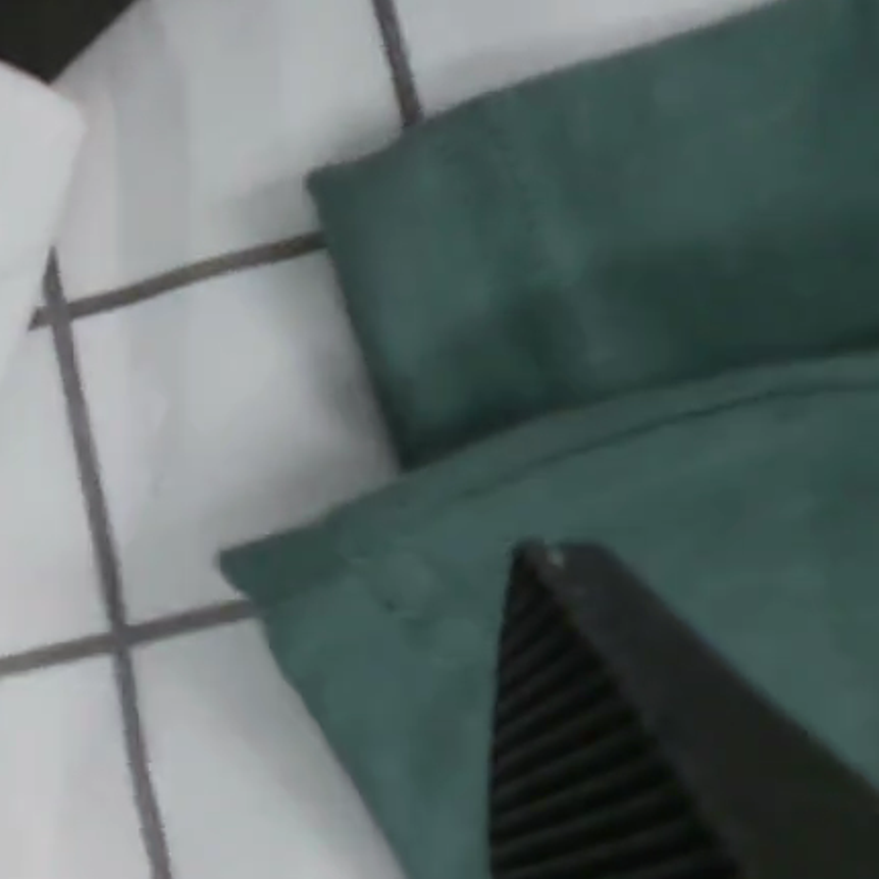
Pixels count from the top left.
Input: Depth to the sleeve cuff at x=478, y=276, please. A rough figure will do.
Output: 0.21 metres
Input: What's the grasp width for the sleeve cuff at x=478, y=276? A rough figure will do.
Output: 0.02 metres
